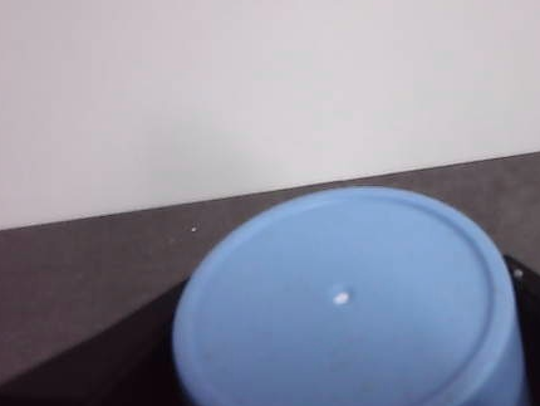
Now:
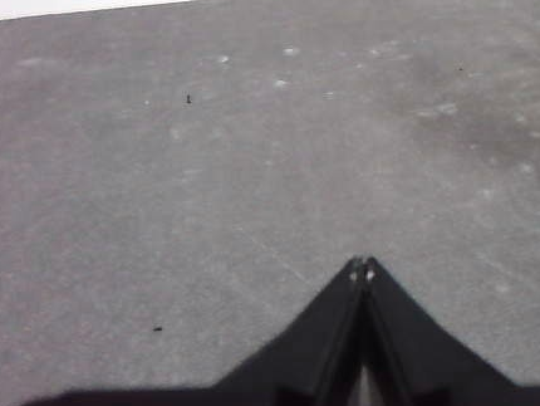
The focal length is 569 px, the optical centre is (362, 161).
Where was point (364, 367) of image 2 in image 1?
on the gripper
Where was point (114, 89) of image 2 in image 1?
out of view
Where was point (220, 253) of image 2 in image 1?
out of view
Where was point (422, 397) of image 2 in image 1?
on the gripper
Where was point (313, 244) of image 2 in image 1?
out of view
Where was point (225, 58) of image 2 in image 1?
out of view
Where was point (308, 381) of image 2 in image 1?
on the gripper
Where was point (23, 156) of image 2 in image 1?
out of view
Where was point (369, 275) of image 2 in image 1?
on the gripper
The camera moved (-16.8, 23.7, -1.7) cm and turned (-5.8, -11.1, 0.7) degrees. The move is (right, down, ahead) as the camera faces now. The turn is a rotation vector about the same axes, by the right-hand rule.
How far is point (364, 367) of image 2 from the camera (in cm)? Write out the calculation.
Same point in image 1: it moves with the camera, so can't triangulate
Depth ≈ 12.0 cm
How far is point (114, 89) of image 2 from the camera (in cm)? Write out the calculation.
Same point in image 1: out of view, so can't triangulate
Depth ≈ 50.2 cm
